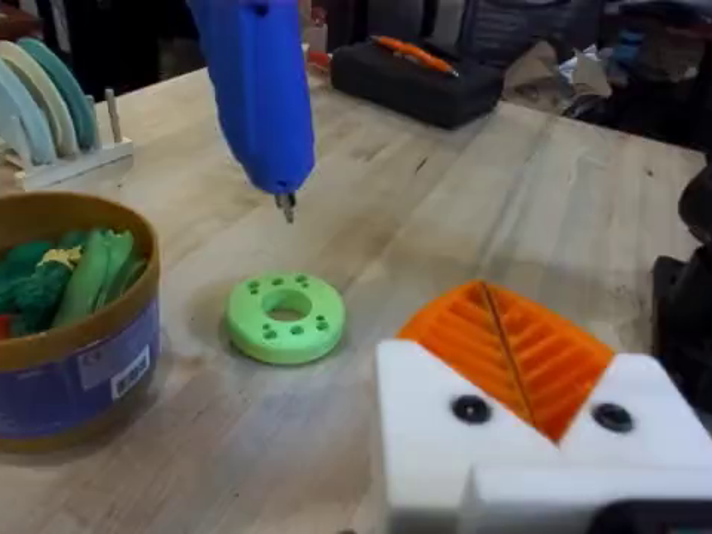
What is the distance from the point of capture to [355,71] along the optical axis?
32.67 inches

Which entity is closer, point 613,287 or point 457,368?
point 457,368

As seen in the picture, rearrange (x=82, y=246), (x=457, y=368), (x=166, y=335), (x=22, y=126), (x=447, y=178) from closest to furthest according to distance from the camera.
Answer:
(x=457, y=368) → (x=82, y=246) → (x=166, y=335) → (x=22, y=126) → (x=447, y=178)

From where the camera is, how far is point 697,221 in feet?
1.210

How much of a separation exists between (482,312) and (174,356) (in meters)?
0.277

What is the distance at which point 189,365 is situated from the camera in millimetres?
367

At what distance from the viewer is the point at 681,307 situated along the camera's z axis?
0.416 m

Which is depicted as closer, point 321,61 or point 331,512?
point 331,512

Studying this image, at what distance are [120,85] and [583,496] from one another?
9.643ft

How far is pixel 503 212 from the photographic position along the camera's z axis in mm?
604

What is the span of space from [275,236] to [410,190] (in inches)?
7.36

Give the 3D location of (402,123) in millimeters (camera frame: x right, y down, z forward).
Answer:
(68, -208, 789)

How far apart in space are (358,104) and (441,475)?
2.580 feet

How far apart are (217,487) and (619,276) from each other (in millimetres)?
416

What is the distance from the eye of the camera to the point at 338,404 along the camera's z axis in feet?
1.168

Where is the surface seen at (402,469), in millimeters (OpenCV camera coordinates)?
(9, 37, 98)

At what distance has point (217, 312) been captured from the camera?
0.413 meters

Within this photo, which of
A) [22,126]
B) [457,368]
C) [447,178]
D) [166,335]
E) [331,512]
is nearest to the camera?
[457,368]

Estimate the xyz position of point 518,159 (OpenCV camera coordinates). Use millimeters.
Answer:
(220, -145, 734)

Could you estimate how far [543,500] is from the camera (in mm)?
83

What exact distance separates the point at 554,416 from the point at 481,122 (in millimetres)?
768

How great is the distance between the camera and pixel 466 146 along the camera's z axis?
751mm
